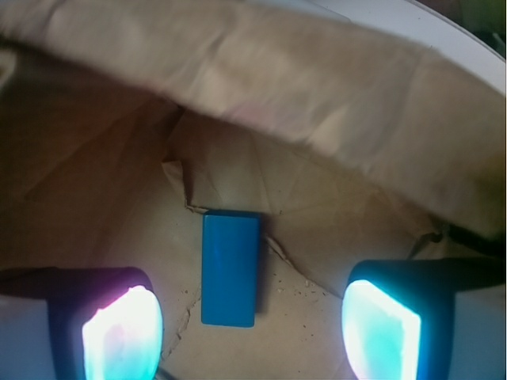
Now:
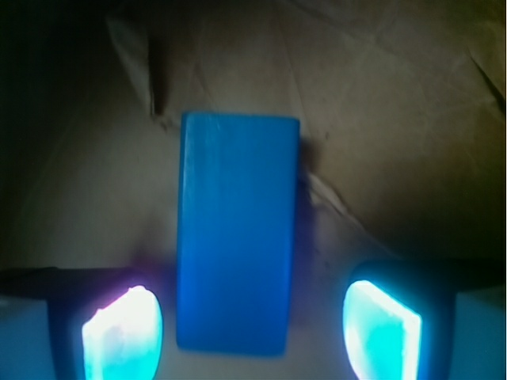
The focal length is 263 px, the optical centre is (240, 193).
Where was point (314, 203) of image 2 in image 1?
[270, 252]
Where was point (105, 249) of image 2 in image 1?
[161, 275]
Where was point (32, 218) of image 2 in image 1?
[115, 258]
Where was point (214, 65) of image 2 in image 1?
[218, 172]
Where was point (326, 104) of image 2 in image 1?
[280, 195]
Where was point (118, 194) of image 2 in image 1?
[167, 245]
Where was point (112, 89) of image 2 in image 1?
[160, 184]
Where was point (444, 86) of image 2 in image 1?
[346, 185]
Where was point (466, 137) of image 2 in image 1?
[358, 214]
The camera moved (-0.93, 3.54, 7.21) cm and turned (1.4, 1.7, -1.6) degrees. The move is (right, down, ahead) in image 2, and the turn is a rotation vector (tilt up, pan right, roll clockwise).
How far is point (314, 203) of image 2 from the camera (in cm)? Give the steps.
In image 1: (270, 252)
Lens distortion: small
Without the rotation = (270, 252) rotated by (-1.4, -1.7, 1.6) degrees = (261, 259)
Parallax in y = 259 − 203 = 56 px
Pixels from centre = 259 − 193 = 66 px
Depth = (focal length × move down − pixels from centre × move ahead) ÷ parallax = (263 × 3.54 − 66 × 7.21) ÷ 56 = (931.02 − 475.86) ÷ 56 = 455.16 ÷ 56 = 8.1 cm
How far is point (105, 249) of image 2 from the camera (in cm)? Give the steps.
In image 1: (161, 275)
Lens distortion: small
Without the rotation = (161, 275) rotated by (-1.4, -1.7, 1.6) degrees = (149, 281)
Parallax in x = 149 − 105 = 44 px
Pixels from centre = 149 − 240 = -91 px
Depth = (focal length × move right − pixels from centre × move ahead) ÷ parallax = (263 × (-0.93) − (-91) × 7.21) ÷ 44 = (-244.59 − (-656.11)) ÷ 44 = 411.52 ÷ 44 = 9.4 cm
